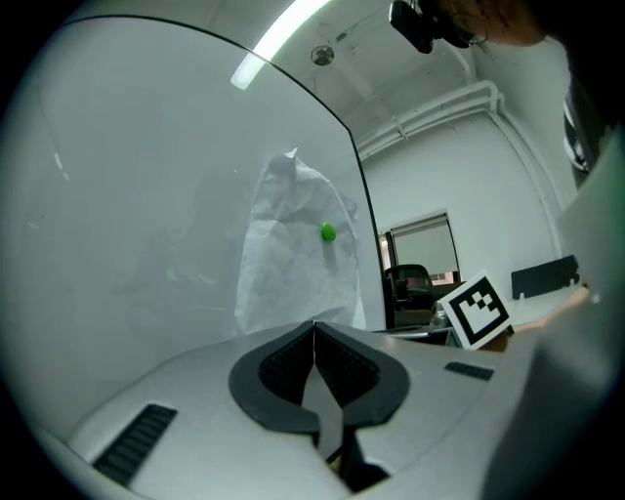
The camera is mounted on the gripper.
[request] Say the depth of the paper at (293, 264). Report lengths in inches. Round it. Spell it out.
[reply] Six inches.
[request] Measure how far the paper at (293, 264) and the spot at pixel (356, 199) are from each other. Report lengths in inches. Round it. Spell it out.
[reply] Ten inches.
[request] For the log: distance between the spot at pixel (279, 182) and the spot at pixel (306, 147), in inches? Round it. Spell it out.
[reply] Five inches.
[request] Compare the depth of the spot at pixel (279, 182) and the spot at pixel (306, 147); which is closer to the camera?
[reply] The spot at pixel (279, 182).
